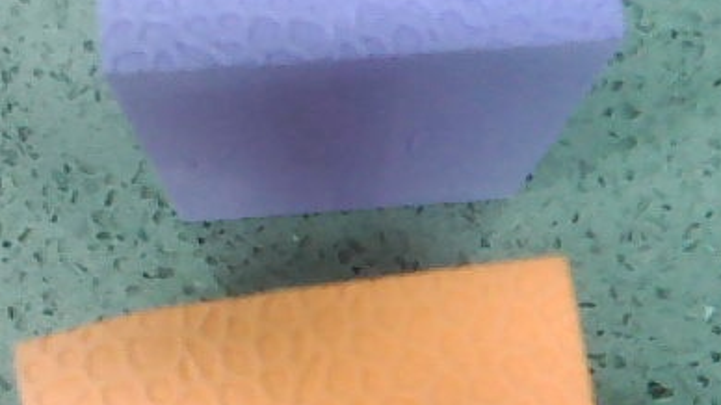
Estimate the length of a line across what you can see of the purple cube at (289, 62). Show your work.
Actual size ≈ 5.9 cm
Endpoints: (103, 62), (606, 62)
Size in the image = 606 − 103 = 503 px
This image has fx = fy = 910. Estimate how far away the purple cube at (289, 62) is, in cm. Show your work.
Distance = focal length × actual size ÷ size in the image = 910 × 5.9 ÷ 503 = 10.7 cm
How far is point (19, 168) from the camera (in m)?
0.16
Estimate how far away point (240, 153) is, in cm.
12.9
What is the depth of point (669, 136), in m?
0.16
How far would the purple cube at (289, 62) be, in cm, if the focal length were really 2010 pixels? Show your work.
Distance = focal length × actual size ÷ size in the image = 2010 × 5.9 ÷ 503 = 23.6 cm
